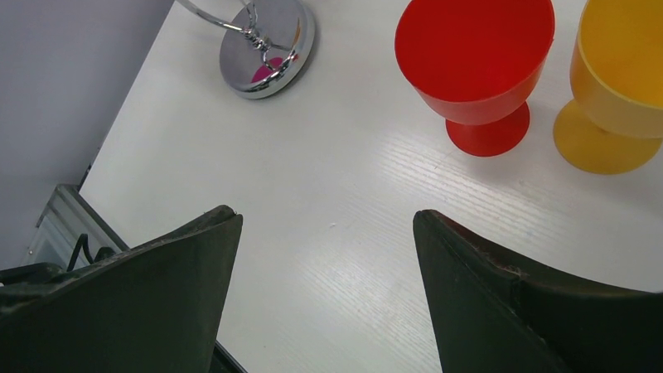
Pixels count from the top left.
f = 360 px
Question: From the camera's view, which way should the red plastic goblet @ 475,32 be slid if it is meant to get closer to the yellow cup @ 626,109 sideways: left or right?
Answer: right

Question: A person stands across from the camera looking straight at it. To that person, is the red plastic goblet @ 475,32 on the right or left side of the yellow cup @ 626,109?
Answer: right

